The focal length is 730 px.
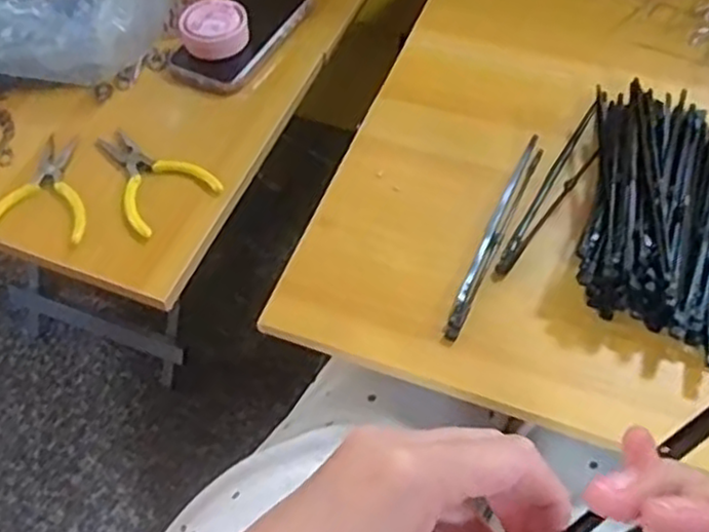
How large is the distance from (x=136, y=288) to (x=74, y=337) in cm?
58.6

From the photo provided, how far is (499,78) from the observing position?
0.590 meters

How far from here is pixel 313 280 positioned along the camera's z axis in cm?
48.9

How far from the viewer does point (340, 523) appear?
0.762 feet

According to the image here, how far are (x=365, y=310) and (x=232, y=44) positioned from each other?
0.994ft

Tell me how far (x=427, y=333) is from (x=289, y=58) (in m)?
0.325

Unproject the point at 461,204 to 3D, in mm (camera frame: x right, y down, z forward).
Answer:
(76, -44, 523)

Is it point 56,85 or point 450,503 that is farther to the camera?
point 56,85

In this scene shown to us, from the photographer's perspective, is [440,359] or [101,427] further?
[101,427]

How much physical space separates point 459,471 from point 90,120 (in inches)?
19.69

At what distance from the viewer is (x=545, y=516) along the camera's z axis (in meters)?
0.252

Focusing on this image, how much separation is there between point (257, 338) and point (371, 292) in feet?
1.878

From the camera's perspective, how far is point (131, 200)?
0.572 m

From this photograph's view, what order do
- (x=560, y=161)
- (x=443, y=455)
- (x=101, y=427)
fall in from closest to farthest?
(x=443, y=455) → (x=560, y=161) → (x=101, y=427)

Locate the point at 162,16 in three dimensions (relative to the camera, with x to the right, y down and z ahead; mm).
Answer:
(-177, -229, 664)

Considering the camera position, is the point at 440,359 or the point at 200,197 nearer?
the point at 440,359

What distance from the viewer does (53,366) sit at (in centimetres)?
102.8

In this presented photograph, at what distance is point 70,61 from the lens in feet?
2.005

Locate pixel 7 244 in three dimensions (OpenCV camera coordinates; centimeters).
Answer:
(-26.6, -1.6, 55.0)

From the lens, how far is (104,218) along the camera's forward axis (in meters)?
0.563

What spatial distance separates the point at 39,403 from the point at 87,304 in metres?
0.160

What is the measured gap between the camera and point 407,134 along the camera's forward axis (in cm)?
55.7

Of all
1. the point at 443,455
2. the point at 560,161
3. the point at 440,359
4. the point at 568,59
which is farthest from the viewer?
the point at 568,59
